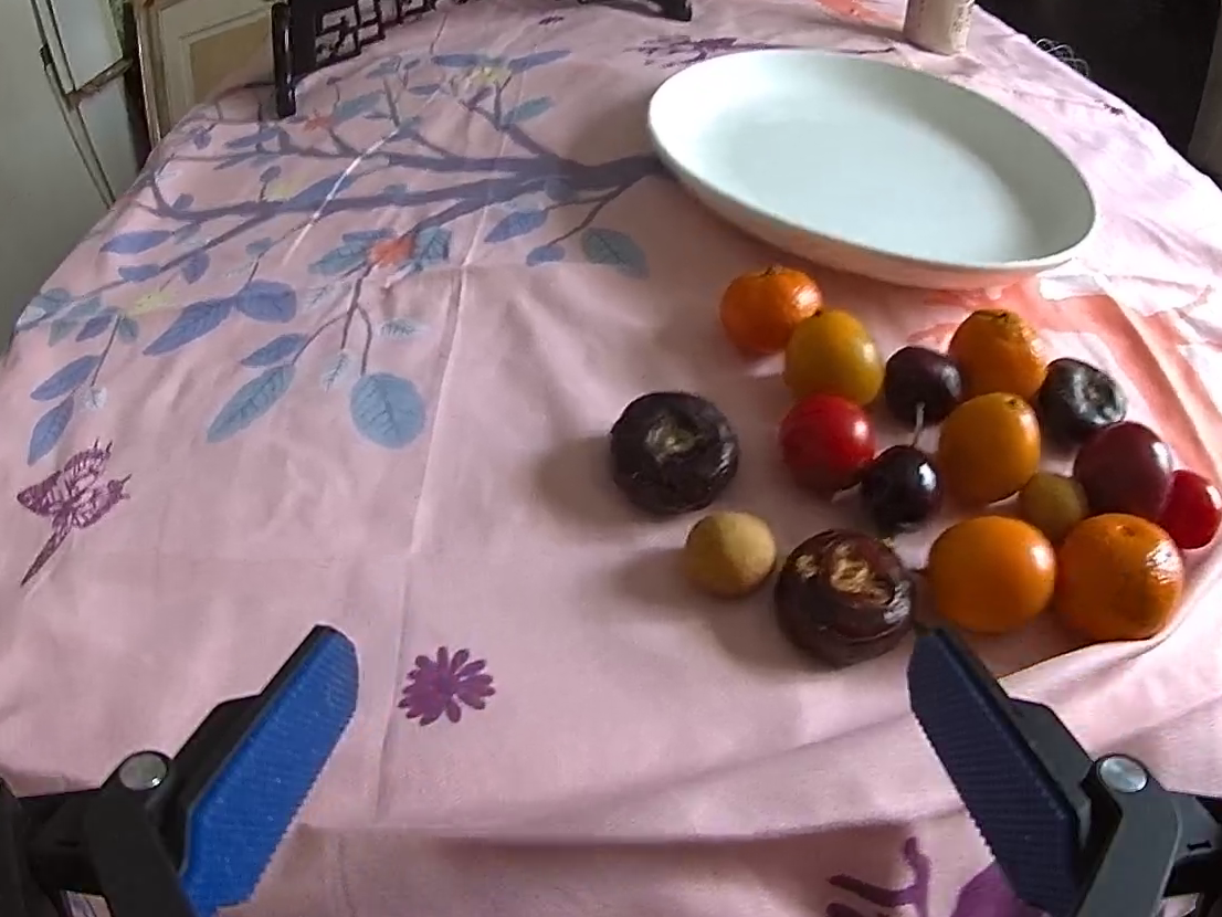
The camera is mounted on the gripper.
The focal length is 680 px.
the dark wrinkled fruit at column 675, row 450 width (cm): 4.0
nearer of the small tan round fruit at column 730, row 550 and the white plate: small tan round fruit
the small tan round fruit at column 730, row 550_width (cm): 2.7
